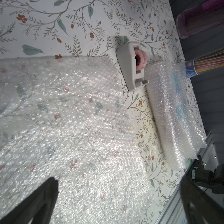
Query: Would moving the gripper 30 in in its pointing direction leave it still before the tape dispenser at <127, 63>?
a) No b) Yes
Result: a
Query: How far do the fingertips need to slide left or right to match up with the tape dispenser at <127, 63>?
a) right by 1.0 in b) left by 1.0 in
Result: a
